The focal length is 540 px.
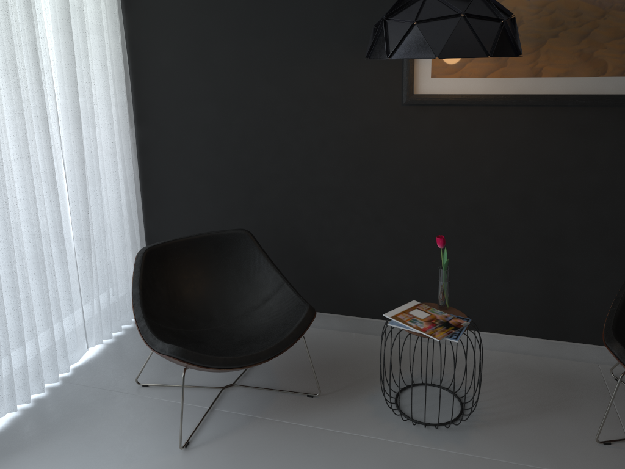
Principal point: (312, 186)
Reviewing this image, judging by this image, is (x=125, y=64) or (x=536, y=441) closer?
(x=536, y=441)

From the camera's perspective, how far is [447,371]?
276 centimetres

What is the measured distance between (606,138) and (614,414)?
1.26m

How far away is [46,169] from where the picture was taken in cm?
259

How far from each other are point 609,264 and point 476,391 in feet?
3.00

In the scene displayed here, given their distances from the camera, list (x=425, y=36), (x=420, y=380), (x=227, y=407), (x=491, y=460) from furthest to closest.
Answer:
(x=420, y=380) > (x=227, y=407) > (x=491, y=460) > (x=425, y=36)

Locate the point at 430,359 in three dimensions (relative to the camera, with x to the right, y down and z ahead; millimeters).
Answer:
(630, 922, 2875)

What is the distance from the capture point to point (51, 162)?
2584 millimetres

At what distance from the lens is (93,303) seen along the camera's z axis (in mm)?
2949

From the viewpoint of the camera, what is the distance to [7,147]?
237cm

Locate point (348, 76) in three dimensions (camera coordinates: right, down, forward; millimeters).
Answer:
(191, -579, 2830)

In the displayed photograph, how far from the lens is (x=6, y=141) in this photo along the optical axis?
2.36m

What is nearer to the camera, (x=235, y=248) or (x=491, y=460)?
(x=491, y=460)

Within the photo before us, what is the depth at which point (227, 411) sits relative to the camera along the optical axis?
97.9 inches

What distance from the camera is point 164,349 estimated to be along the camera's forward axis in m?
2.18

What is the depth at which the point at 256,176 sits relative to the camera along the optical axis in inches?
123

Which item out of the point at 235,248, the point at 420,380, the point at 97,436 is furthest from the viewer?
the point at 235,248

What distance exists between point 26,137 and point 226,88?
1.06 m

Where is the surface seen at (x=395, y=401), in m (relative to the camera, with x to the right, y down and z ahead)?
(0.39, 1.00, 2.51)

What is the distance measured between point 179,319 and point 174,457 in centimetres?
62

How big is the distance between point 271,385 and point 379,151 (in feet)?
4.32

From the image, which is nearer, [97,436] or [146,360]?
[97,436]

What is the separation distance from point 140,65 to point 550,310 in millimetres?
2655
